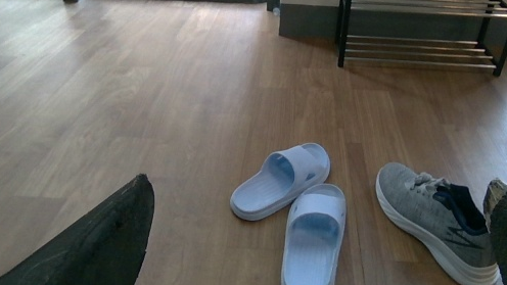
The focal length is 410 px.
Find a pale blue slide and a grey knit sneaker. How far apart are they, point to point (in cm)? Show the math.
Pale blue slide: at (316, 218), depth ≈ 68.5 cm
Grey knit sneaker: at (436, 210), depth ≈ 66.0 cm
Gap across the image ≈ 19.5 cm
Depth gap = 68.5 - 66.0 = 2.5 cm
Distance = sqrt(gap across the image^2 + depth gap^2) = sqrt(19.5^2 + 2.5^2) = 19.7 cm
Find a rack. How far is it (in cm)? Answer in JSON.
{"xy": [485, 6], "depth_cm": 131.0}
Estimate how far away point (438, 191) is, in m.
0.675
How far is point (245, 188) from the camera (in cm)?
75.2
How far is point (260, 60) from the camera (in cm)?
127.3
